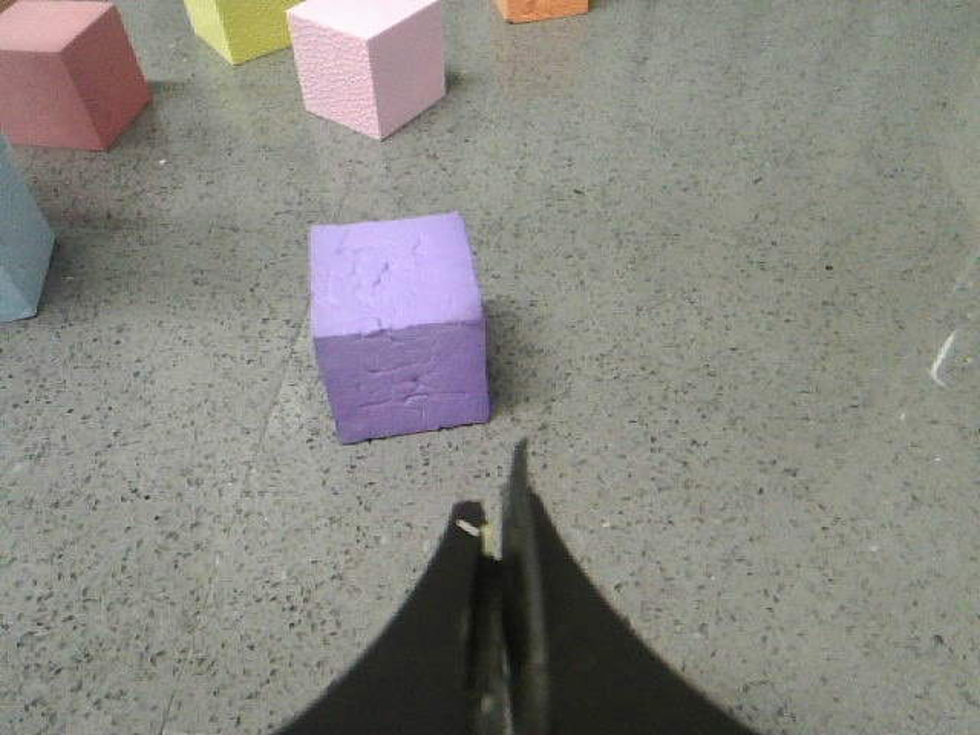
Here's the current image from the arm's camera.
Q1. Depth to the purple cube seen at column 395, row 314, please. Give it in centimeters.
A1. 25.6 centimeters.

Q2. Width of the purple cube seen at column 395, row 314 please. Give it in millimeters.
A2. 57 millimeters.

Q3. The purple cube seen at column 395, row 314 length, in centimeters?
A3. 8.1 centimeters.

